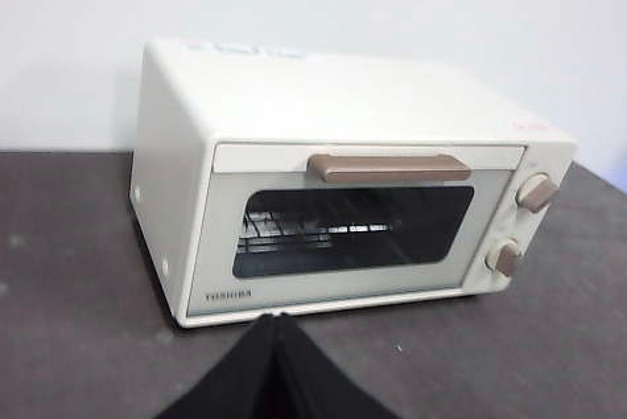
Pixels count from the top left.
Input: Should you shift left or right to be lined up with the cream-white toaster oven near (306,181)?
Output: right
Input: Are my finger tips less than 50 cm off from the handle near (333,168)?
Output: Yep.
Input: In the direction the fingers point, how far is the cream-white toaster oven near (306,181) ahead of the jaws? Give it in cm. Number only.
Output: 33.4
